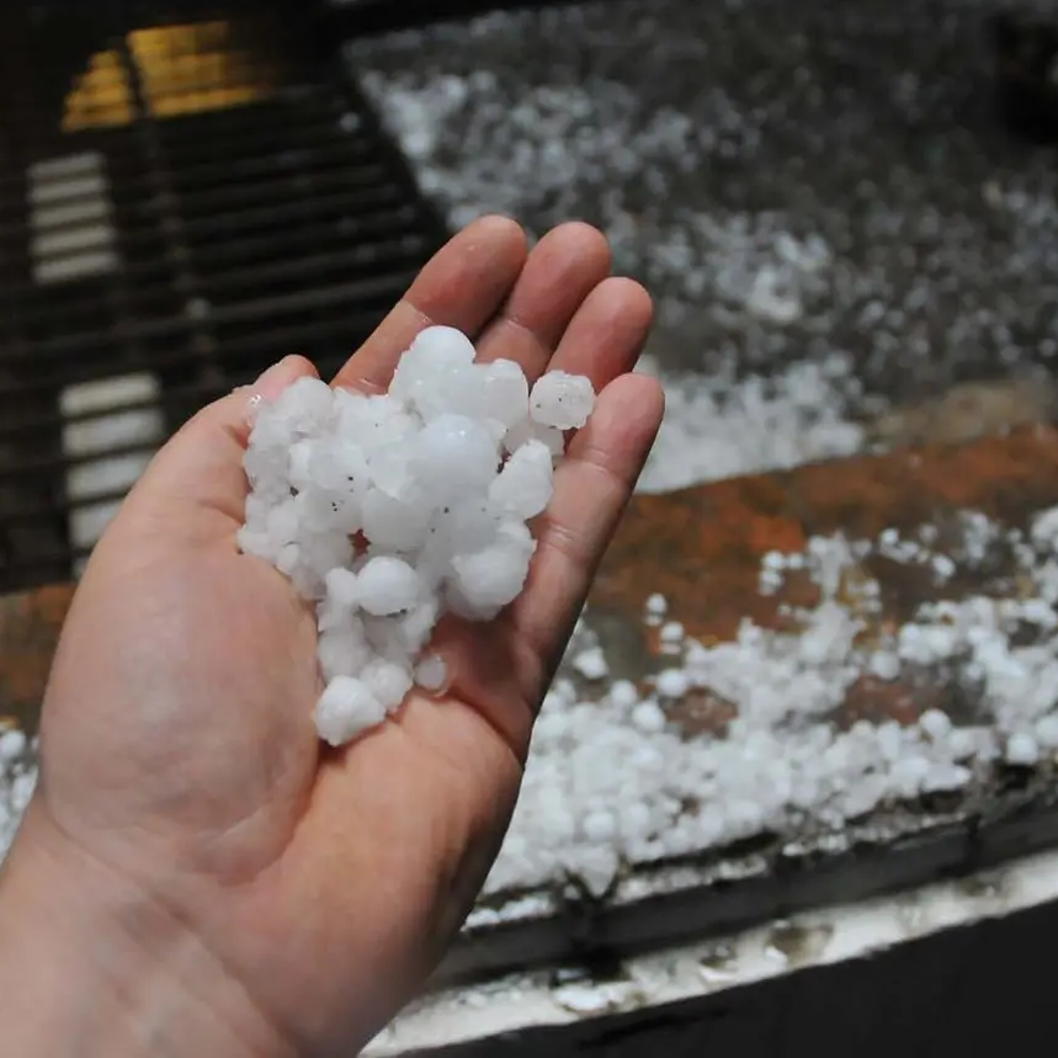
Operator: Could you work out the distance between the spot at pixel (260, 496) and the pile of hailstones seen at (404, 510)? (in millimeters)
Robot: 30 millimeters
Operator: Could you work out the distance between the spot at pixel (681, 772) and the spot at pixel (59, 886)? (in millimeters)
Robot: 126 millimeters
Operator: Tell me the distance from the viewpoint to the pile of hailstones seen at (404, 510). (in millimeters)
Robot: 328 millimeters
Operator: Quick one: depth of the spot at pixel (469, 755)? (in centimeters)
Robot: 31.3 centimeters
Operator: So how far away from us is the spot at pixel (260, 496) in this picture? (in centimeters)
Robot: 33.4 centimeters
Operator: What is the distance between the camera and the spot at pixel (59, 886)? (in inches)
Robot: 11.3 inches
